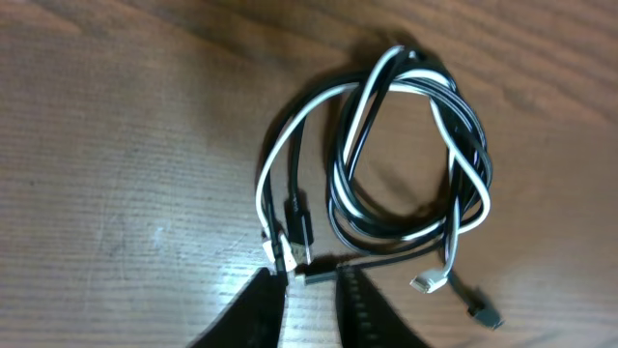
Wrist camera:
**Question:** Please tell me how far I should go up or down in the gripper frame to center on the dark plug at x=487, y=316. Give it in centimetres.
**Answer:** Down by 12.7 centimetres

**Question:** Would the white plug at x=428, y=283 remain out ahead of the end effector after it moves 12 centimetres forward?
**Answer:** No

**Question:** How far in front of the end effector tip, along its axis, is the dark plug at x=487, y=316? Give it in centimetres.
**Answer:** 9.3 centimetres

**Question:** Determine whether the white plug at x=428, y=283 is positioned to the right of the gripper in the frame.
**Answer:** Yes

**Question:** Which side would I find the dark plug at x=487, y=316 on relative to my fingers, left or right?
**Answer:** Right

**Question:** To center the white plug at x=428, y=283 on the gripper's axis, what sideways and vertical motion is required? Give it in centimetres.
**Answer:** Right by 8.4 centimetres; down by 9.6 centimetres

